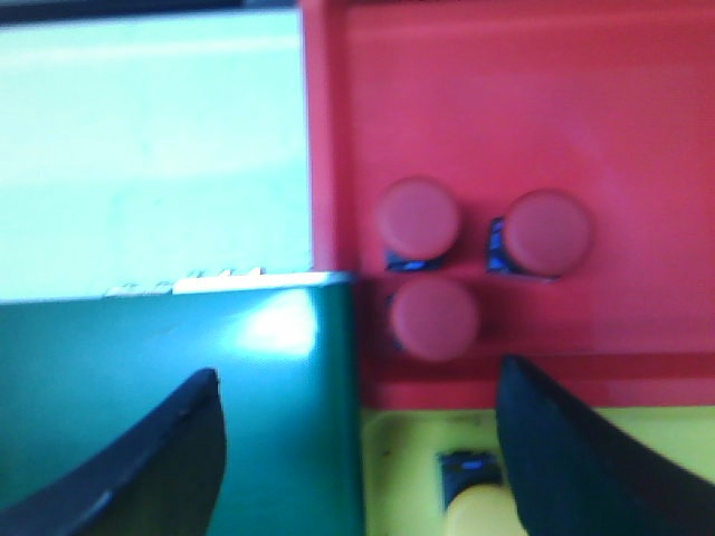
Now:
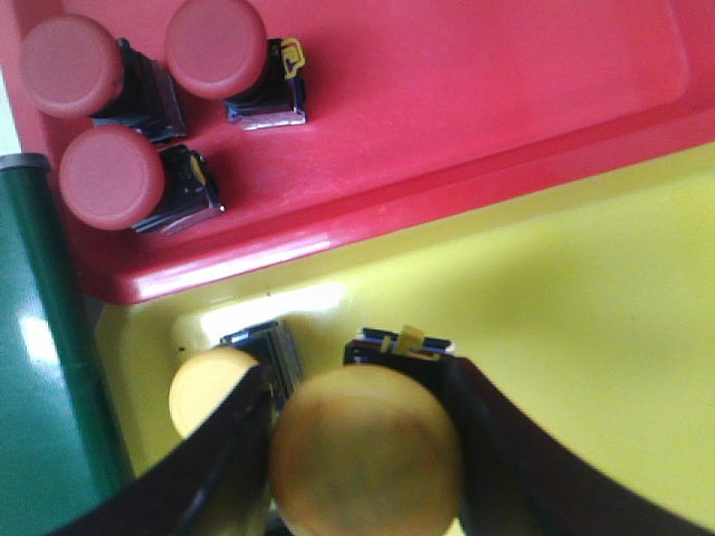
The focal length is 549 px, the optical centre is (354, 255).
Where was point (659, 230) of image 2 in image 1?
out of view
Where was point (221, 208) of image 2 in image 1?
hidden
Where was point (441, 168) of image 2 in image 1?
[658, 351]
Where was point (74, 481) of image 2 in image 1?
out of view
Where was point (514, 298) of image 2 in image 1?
hidden
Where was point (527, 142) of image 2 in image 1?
out of view
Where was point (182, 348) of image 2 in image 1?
[388, 452]
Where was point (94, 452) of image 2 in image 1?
out of view
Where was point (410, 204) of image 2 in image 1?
[646, 386]
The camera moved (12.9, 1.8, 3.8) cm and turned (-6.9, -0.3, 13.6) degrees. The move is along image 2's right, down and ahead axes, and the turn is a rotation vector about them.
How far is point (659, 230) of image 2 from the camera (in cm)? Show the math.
In image 1: out of view, so can't triangulate
Depth by eye ≈ 26.3 cm
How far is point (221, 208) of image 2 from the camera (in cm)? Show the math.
In image 1: hidden, so can't triangulate
Depth by eye ≈ 26.8 cm
